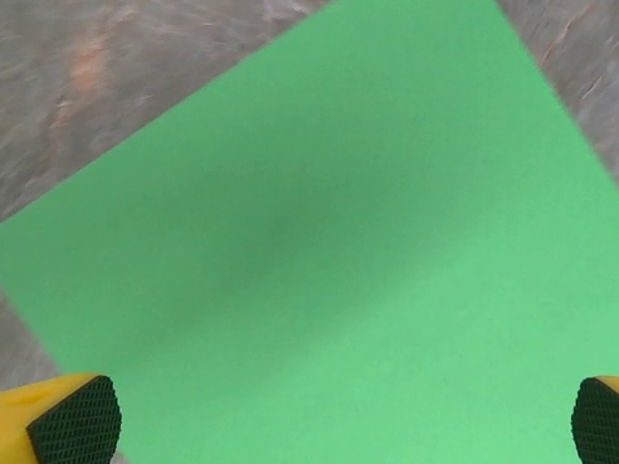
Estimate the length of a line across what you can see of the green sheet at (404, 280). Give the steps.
Physical size ≈ 18.8 cm
Opposite edges: (132, 462), (593, 155)
Size in pixels = √((593 - 132)² + (462 - 155)²) = 554 px
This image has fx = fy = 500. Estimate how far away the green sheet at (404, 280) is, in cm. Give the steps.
Depth = focal length × physical size / size in pixels = 500 × 18.8 / 554 = 17.0 cm
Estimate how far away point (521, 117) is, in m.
0.17
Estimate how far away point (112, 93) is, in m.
0.16
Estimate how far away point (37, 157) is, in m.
0.16
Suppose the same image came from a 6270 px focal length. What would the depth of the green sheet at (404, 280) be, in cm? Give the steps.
Depth = focal length × physical size / size in pixels = 6270 × 18.8 / 554 = 212.8 cm
